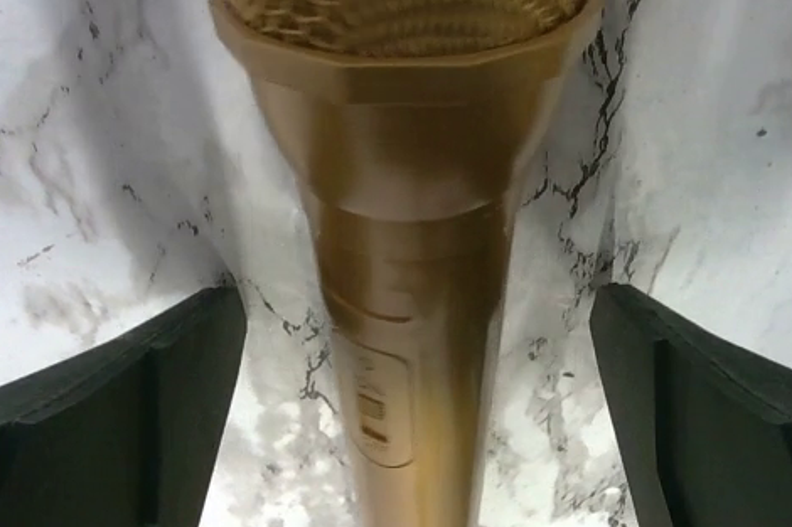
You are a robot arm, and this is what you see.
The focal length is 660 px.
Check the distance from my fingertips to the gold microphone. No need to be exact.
Roughly 9 cm.
